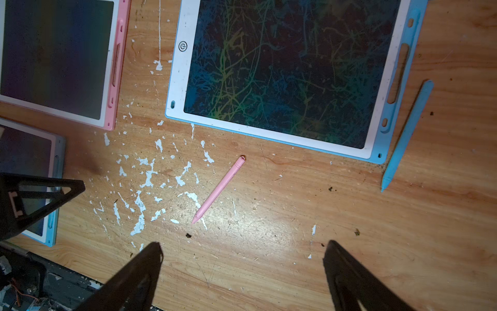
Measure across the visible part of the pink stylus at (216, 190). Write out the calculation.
True span ~ 11.9 cm
Endpoints: (192, 223), (244, 155)
Span in the image = sqrt((244 - 192)**2 + (223 - 155)**2) = 86 px
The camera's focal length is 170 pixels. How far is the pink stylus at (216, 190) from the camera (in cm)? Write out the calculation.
Distance from the camera = focal length * true span / span in the image = 170 * 11.9 / 86 = 23.5 cm
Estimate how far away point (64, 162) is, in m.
0.30
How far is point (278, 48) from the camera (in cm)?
21.4
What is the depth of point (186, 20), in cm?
23.9
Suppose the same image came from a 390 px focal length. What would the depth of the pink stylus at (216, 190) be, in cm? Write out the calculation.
Distance from the camera = focal length * true span / span in the image = 390 * 11.9 / 86 = 54.0 cm
